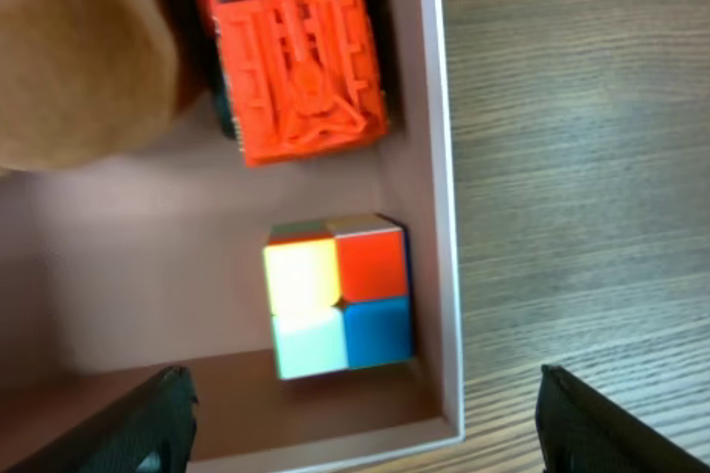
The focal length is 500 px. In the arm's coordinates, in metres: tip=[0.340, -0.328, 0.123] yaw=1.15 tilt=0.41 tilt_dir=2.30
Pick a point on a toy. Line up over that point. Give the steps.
Toy: at (335, 260)
Where the gripper would land: (324, 291)
Error right in the picture ≈ 0.003 m
Error up in the picture ≈ 0.011 m
Picture right, in the arm's axes = (cos(yaw), sin(yaw)) = (cos(1.15), sin(1.15)) = (0.408, 0.913)
Picture up, in the arm's axes = (-sin(yaw), cos(yaw)) = (-0.913, 0.408)
Move = error right × picture right + error up × picture up = 0.003 × (0.408, 0.913) + 0.011 × (-0.913, 0.408) = (-0.009, 0.007) m
New position = tip + move = (0.340, -0.328) + (-0.009, 0.007) = (0.331, -0.321) m
Length of the move = √((-0.009)² + 0.007²) = 0.011 m
Already lined up (within 0.02 m)? 0.011 < 0.02, so yes
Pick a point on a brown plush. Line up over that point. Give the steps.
Brown plush: at (29, 58)
Where the gripper would land: (324, 291)
Error right in the picture ≈ -0.079 m
Error up in the picture ≈ 0.070 m
Picture right, in the arm's axes = (cos(yaw), sin(yaw)) = (cos(1.15), sin(1.15)) = (0.408, 0.913)
Picture up, in the arm's axes = (-sin(yaw), cos(yaw)) = (-0.913, 0.408)
Move = error right × picture right + error up × picture up = -0.079 × (0.408, 0.913) + 0.070 × (-0.913, 0.408) = (-0.096, -0.044) m
New position = tip + move = (0.340, -0.328) + (-0.096, -0.044) = (0.244, -0.372) m
Length of the move = √((-0.096)² + (-0.044)²) = 0.106 m
Already lined up (within 0.02 m)? 0.106 ≥ 0.02, so no
